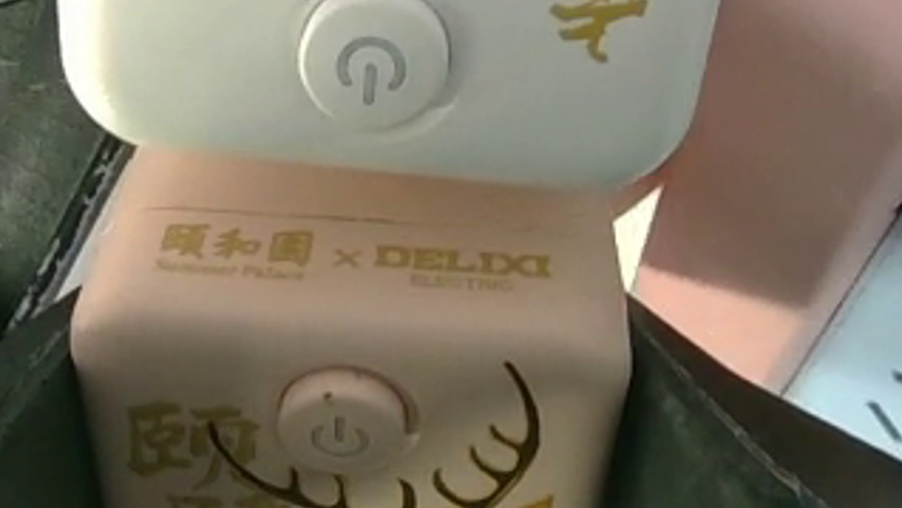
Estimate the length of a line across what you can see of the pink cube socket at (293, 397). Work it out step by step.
Physical size: about 5.3 cm
Endpoints: (78, 374), (611, 433)
Size in the image = sqrt((611 - 78)^2 + (433 - 374)^2) = 536 px
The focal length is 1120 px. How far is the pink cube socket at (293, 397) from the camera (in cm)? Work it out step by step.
Distance from the camera = focal length * physical size / size in the image = 1120 * 5.3 / 536 = 11.1 cm
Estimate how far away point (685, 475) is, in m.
0.098
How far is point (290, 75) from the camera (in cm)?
9.3
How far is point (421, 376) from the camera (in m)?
0.106
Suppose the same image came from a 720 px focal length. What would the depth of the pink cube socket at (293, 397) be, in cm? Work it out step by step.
Distance from the camera = focal length * physical size / size in the image = 720 * 5.3 / 536 = 7.1 cm
